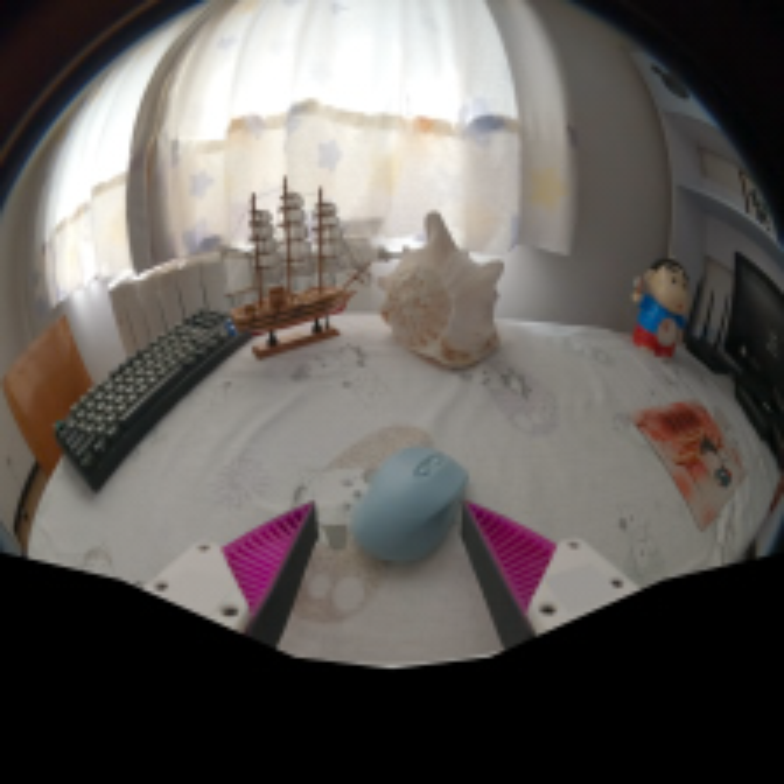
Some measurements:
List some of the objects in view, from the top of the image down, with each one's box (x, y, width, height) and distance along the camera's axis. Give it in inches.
wooden model ship: [231, 178, 137, 182], 14.4 in
white conch shell: [378, 214, 126, 154], 14.6 in
blue computer mouse: [350, 448, 119, 116], 7.1 in

